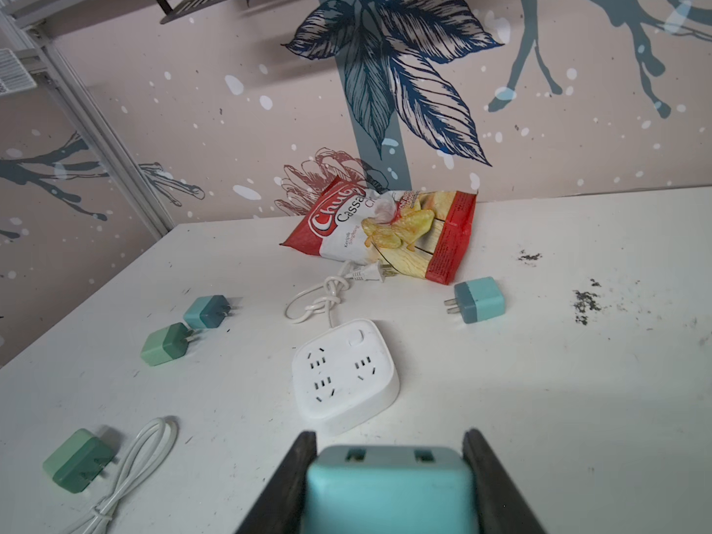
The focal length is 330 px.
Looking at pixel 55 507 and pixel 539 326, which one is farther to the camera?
pixel 55 507

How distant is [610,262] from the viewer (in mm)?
360

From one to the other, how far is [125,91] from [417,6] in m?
0.587

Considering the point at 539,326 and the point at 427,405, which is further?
the point at 539,326

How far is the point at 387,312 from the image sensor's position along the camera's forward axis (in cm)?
41.0

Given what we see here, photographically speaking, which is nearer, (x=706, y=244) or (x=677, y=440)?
(x=677, y=440)

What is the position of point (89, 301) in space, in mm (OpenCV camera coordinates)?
(-485, 59, 664)

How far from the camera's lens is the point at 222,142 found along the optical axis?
0.686 metres

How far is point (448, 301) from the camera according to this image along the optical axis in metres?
0.385

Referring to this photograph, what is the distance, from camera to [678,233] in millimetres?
359

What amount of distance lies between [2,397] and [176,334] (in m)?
0.273

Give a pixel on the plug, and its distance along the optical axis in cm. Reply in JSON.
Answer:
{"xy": [389, 503], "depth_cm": 7.4}

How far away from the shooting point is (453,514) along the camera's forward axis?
0.072 m

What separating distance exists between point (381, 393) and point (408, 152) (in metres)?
0.403

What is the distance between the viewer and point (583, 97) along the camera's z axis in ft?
1.405

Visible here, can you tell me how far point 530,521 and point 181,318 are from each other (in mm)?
558

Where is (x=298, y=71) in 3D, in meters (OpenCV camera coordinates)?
(-0.093, -0.305, 0.554)

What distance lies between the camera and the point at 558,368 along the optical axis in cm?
29.0
